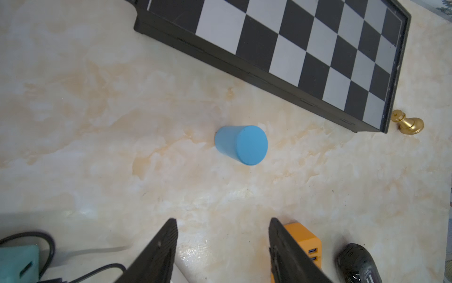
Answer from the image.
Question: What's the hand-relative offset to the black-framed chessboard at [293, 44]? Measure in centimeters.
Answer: 6.9 to the right / 9.4 up / 11.7 forward

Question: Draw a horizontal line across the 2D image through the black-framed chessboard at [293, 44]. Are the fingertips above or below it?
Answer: below

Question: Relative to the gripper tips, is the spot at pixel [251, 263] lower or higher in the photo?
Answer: lower

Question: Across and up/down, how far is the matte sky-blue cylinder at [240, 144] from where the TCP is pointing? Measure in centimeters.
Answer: 1.3 to the right / 2.9 up

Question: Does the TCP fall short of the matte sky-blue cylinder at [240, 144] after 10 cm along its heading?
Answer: nope

